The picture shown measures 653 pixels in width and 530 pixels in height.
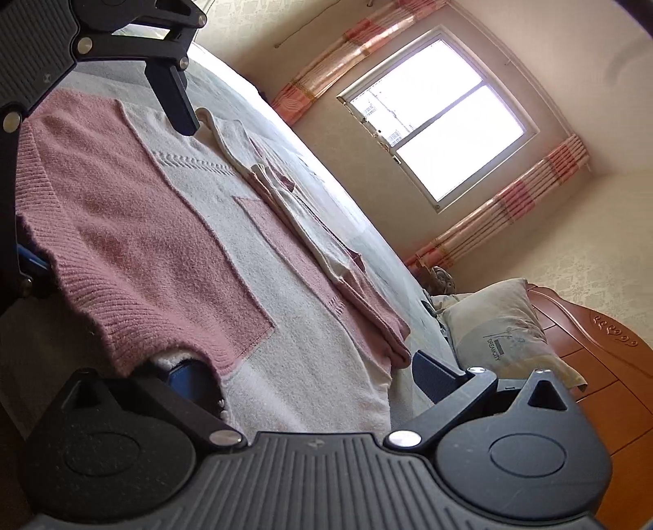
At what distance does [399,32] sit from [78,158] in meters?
3.07

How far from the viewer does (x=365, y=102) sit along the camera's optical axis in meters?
2.46

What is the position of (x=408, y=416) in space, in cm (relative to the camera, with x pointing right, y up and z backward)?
(11.5, -17.0, -34.1)

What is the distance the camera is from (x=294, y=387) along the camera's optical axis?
0.678 ft

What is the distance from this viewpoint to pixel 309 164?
1004mm

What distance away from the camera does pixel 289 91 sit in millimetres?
2320

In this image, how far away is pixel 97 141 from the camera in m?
0.18

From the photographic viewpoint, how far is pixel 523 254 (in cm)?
205.9

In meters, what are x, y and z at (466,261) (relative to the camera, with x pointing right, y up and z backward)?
(1.292, 0.163, -2.400)

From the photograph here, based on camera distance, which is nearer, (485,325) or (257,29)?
(485,325)

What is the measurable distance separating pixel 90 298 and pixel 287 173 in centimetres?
61.1

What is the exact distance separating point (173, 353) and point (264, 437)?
0.05 meters

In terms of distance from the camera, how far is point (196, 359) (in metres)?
0.10

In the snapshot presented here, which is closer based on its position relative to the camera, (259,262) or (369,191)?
(259,262)

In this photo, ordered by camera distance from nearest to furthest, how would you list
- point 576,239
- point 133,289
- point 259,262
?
point 133,289, point 259,262, point 576,239

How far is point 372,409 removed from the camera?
264mm

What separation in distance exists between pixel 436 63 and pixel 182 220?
10.185 feet

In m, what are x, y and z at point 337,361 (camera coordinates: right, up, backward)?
(0.020, -0.077, -0.282)

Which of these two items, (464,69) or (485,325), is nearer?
(485,325)

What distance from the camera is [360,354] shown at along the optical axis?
0.33m

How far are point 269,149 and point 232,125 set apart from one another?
188 millimetres

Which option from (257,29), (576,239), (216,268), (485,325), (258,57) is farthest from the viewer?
(258,57)

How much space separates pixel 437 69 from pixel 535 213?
161.7cm
